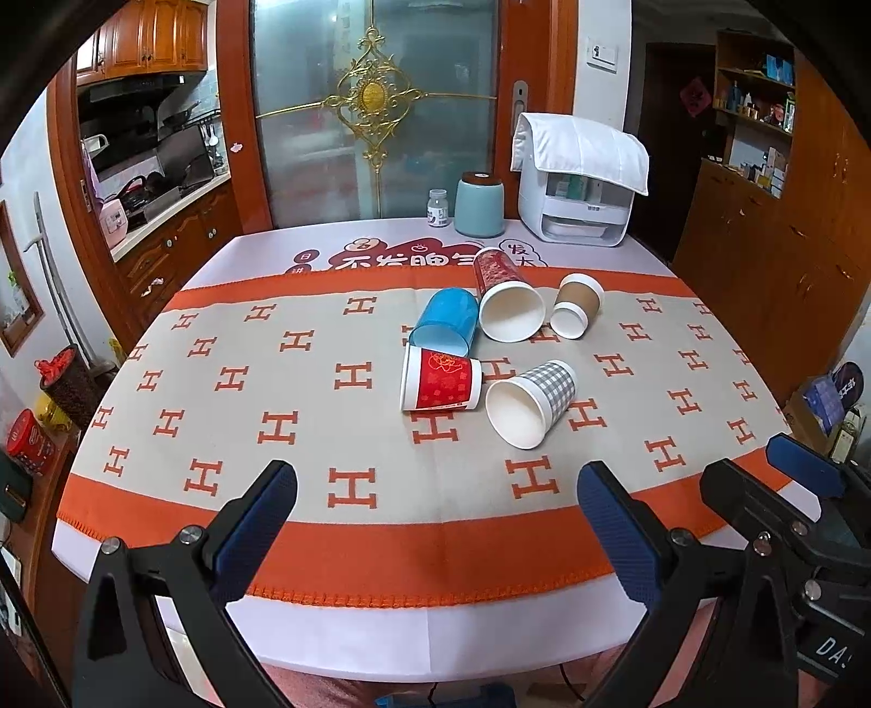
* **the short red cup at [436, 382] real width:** 3.1 inches.
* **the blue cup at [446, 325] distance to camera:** 14.7 inches.
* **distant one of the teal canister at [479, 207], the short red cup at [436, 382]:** The teal canister.
